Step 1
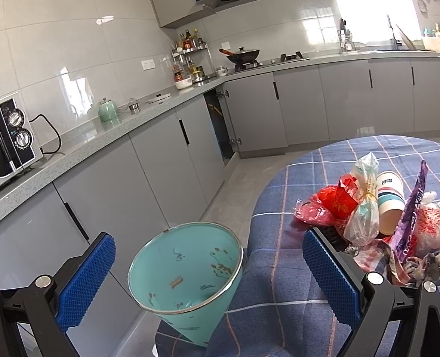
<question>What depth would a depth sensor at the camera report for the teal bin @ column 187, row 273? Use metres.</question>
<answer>0.52 m</answer>
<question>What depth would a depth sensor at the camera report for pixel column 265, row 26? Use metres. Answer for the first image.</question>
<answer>1.96 m</answer>
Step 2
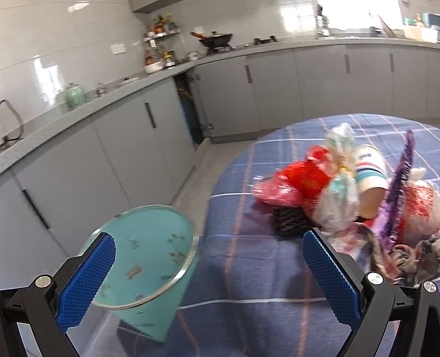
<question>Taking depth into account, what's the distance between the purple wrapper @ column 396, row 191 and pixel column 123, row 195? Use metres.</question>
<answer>0.99 m</answer>
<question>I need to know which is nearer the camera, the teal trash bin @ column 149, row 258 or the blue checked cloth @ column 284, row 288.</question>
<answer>the blue checked cloth</answer>
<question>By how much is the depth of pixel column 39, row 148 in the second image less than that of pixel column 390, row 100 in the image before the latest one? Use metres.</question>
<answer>0.90 m</answer>
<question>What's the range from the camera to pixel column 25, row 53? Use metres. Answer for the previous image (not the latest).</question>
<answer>0.81 m</answer>
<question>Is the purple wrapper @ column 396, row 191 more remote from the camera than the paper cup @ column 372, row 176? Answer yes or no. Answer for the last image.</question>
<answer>no</answer>
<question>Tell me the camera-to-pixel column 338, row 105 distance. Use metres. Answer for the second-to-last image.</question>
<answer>1.65 m</answer>
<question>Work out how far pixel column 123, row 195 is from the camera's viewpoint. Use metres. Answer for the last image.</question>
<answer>0.97 m</answer>
